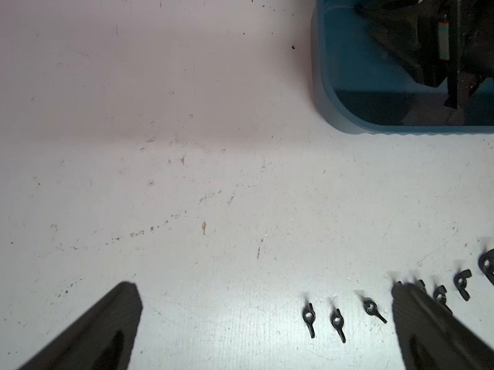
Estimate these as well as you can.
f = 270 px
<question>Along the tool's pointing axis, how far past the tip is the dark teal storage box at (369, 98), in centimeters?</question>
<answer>21.0 centimeters</answer>
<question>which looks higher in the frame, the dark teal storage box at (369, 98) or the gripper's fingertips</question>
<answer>the dark teal storage box at (369, 98)</answer>
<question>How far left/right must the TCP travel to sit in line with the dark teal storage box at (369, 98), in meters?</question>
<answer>0.109 meters right</answer>
